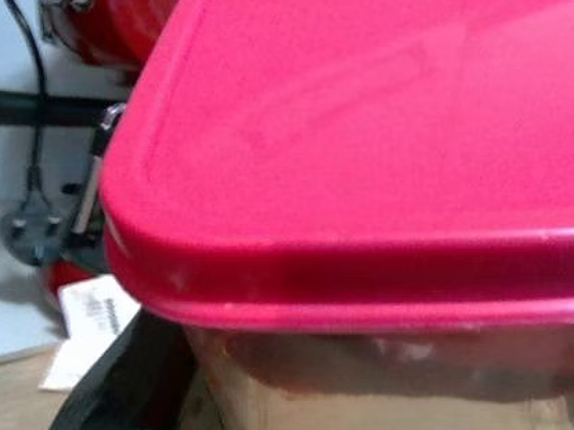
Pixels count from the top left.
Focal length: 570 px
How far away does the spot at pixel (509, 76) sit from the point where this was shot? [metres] 0.060
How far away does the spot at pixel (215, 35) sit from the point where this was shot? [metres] 0.069
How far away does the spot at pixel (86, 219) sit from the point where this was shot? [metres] 0.409
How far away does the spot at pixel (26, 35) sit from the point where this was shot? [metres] 0.445
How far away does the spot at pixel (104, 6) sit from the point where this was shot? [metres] 0.370
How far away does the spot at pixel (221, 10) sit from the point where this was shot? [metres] 0.074
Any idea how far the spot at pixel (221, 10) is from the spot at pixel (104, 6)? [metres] 0.332
